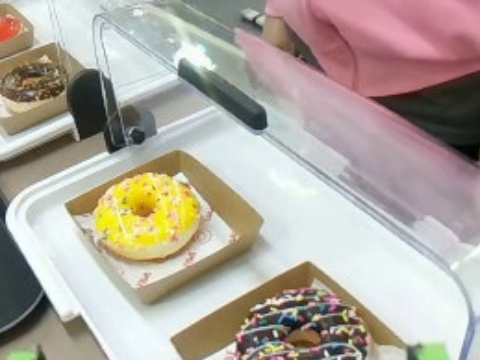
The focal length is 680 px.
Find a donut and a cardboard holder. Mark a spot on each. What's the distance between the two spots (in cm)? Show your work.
Donut: at (301, 340), depth ≈ 44.7 cm
Cardboard holder: at (227, 205), depth ≈ 59.1 cm
Gap in the image plane ≈ 9.5 cm
Depth gap = 59.1 − 44.7 = 14.4 cm
Total distance = √(gap in the image plane² + depth gap²) = √(9.5² + 14.4²) = 17.3 cm
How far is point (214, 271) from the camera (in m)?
0.552
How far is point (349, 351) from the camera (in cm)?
43.1
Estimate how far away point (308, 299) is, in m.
0.474
